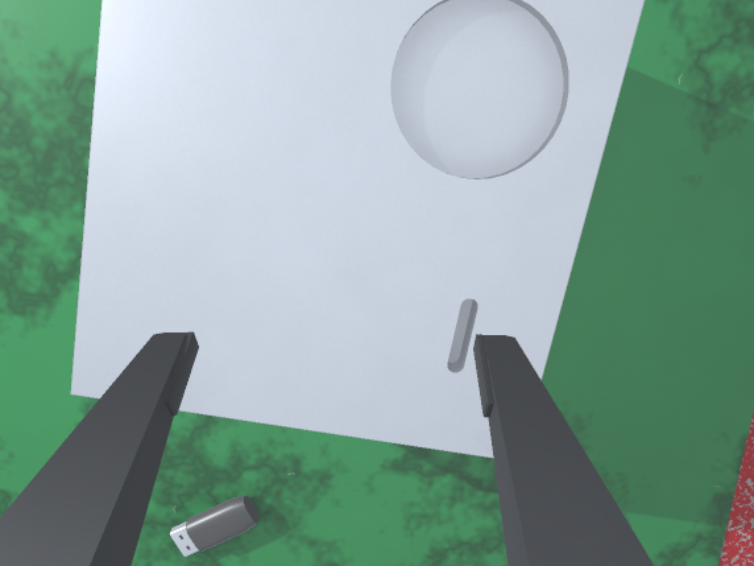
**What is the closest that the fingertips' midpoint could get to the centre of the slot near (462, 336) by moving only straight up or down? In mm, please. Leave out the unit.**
38

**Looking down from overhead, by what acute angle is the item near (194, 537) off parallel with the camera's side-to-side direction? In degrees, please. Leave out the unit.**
26

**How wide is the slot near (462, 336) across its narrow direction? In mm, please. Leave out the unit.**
5

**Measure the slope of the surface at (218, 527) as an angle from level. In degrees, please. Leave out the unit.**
2

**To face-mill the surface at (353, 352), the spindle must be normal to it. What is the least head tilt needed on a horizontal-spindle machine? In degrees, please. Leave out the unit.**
90

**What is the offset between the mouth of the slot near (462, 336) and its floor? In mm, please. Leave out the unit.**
8

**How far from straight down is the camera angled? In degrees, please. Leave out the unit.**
15

